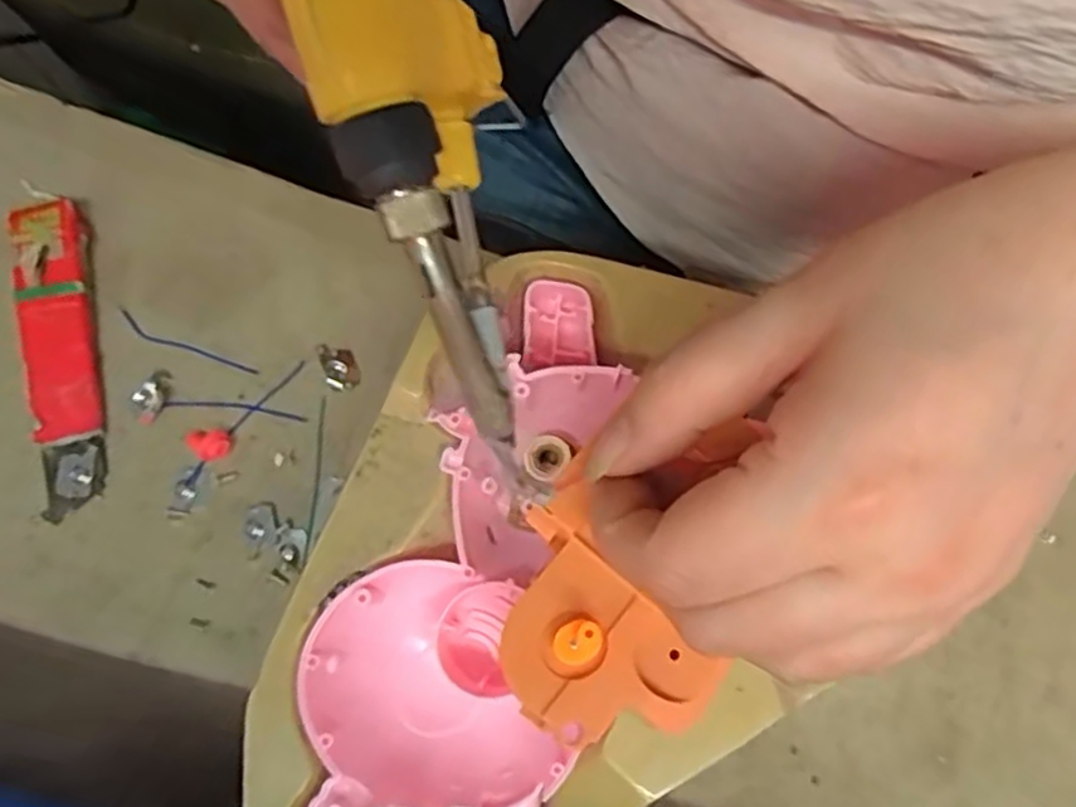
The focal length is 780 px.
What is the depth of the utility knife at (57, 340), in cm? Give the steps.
Edges: (42, 197), (71, 512)
True size parallel to the image plane ~ 10.2 cm
Size in pixels = sqrt((71 - 42)**2 + (512 - 197)**2) = 316 px
Distance from the camera = focal length * true size / size in pixels = 780 * 10.2 / 316 = 25.2 cm
